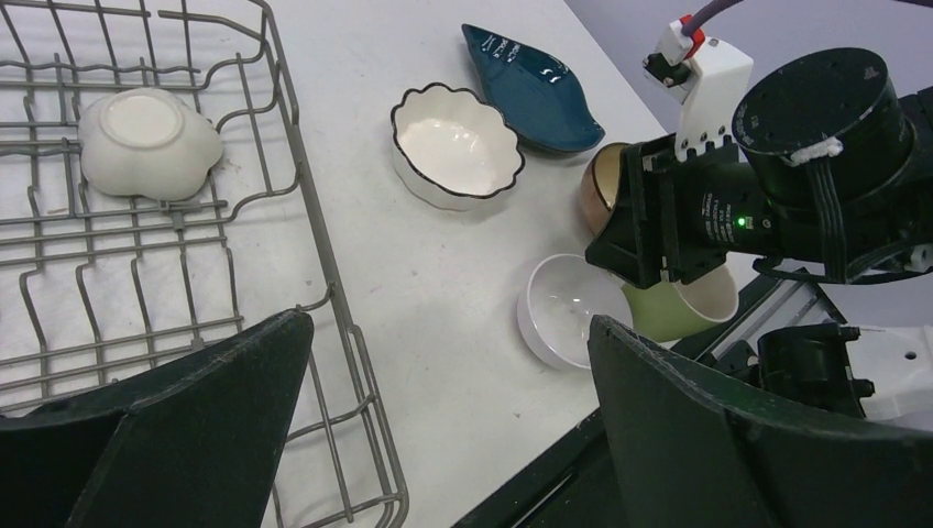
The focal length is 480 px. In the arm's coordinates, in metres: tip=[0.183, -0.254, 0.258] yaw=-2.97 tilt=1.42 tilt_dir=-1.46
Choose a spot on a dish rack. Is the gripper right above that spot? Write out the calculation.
Dish rack: pixel (319, 255)
Spot straight below the gripper: (325, 445)
Error right in the image ≈ -0.029 m
Error up in the image ≈ 0.152 m
Image right, in the arm's axes = (cos(yaw), sin(yaw)) = (cos(-2.97), sin(-2.97)) = (-0.985, -0.171)
Image up, in the arm's axes = (-sin(yaw), cos(yaw)) = (0.171, -0.985)
Move = error right · image right + error up · image up = -0.029 · (-0.985, -0.171) + 0.152 · (0.171, -0.985) = (0.055, -0.145) m
Goal = tip + move = (0.183, -0.254) + (0.055, -0.145) = (0.238, -0.399) m
Distance to move = √(0.055² + (-0.145)²) = 0.155 m
Lined up (within 0.02 m)? 0.155 ≥ 0.02, so no
